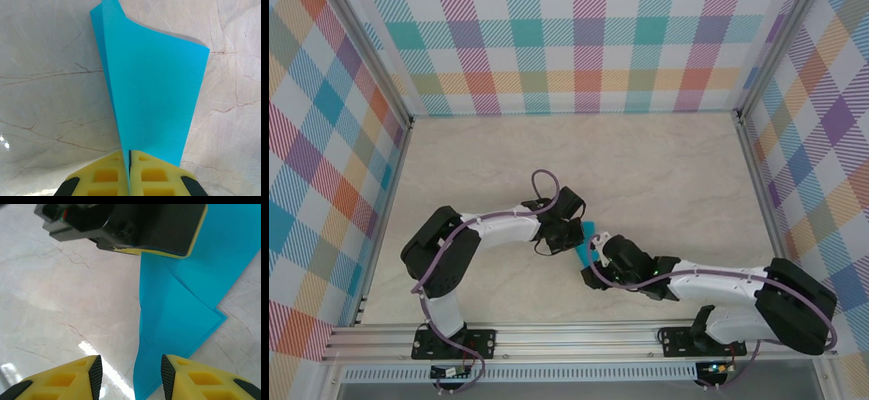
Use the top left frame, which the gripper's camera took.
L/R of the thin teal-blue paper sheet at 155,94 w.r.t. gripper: right
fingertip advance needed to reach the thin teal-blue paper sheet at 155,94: 2.1 centimeters
